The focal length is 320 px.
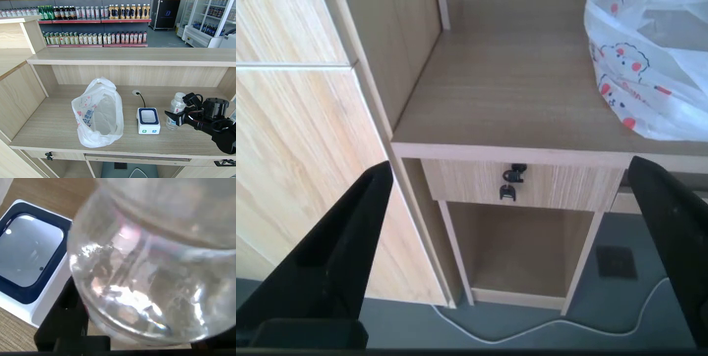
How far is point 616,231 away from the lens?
1.092 metres

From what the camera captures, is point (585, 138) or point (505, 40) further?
point (505, 40)

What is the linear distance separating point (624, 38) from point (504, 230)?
2.222 feet

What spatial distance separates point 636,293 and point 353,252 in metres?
1.075

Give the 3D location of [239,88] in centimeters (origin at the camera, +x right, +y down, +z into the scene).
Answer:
(-29.2, -11.2, 41.3)

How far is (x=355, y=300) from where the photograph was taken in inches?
3.97

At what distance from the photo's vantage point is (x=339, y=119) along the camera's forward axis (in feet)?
1.404

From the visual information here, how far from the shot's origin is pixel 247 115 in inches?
17.51

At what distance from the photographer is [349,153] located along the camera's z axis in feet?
1.559

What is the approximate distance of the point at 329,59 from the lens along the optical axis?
0.364 meters

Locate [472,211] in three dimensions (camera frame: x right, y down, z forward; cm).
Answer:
(0.3, 8.7, 81.9)

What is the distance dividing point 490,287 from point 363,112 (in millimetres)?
636

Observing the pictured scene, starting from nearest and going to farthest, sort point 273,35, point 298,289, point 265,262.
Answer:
point 298,289, point 273,35, point 265,262

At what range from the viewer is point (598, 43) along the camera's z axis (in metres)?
0.438

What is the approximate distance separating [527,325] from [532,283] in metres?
0.150

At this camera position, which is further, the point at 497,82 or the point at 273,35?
the point at 497,82

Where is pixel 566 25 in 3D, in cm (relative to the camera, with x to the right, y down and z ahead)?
(17.9, -28.8, 61.1)

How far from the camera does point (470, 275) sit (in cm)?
85.3

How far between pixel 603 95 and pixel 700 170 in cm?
15.9

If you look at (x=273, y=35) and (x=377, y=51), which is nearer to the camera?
(x=273, y=35)

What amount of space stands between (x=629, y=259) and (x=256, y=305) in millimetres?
1134

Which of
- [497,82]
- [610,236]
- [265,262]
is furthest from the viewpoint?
[610,236]

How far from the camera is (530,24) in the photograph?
627mm
